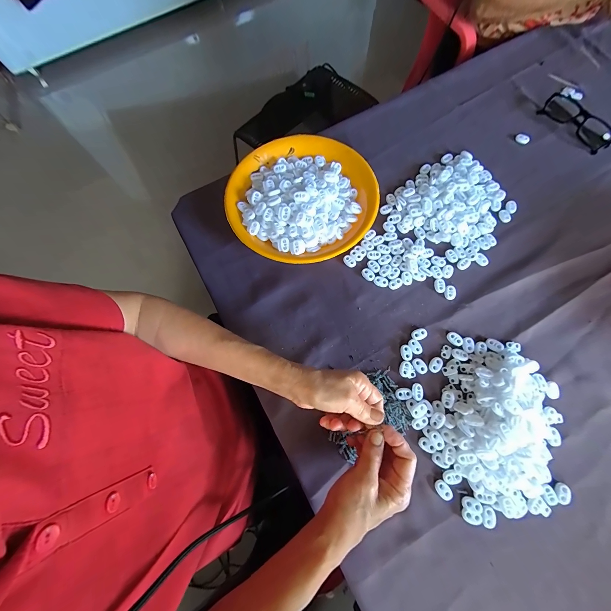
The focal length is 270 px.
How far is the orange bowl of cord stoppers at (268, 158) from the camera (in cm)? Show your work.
Edges: (223, 198), (379, 198)
Real span: about 25.7 cm
Span in pixels = 379 - 223 = 156 px
Depth = focal length * real span / span in pixels = 270 * 25.7 / 156 = 44.5 cm
